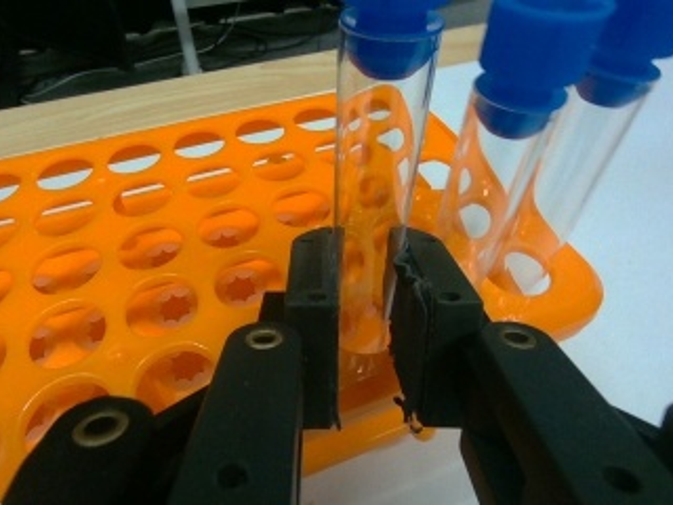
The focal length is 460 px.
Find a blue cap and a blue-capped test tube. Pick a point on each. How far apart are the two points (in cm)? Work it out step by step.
Blue cap: at (543, 32), depth ~ 6.1 cm
Blue-capped test tube: at (648, 24), depth ~ 7.3 cm
Difference across the image ~ 2.4 cm
Depth difference = 7.3 - 6.1 = 1.2 cm
Straight-line distance = sqrt(difference across the image**2 + depth difference**2) = sqrt(2.4**2 + 1.2**2) = 2.7 cm
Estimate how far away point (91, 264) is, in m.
0.127
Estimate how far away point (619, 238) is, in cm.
19.6
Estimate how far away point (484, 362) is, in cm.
6.9
